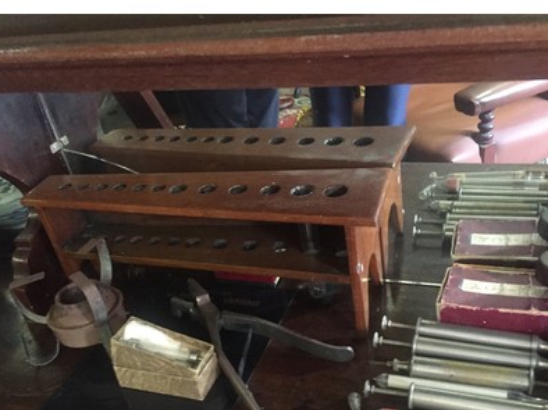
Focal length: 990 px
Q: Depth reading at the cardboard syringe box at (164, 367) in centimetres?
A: Approximately 74.8 cm.
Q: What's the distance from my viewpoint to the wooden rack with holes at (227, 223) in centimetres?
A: It's roughly 83.6 cm from the lens.
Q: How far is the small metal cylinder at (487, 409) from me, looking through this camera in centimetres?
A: That's 69.8 cm.
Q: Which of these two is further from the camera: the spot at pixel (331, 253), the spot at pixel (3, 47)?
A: The spot at pixel (331, 253) is more distant.
